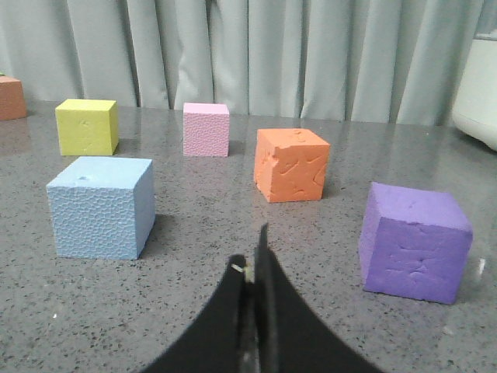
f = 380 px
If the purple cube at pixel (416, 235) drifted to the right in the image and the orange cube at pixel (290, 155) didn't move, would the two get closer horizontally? no
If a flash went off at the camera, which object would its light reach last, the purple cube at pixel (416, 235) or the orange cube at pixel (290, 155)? the orange cube
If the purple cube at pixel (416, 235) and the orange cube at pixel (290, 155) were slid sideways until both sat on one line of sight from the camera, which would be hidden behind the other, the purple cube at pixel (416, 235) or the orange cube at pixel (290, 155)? the orange cube
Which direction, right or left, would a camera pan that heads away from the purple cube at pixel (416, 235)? left
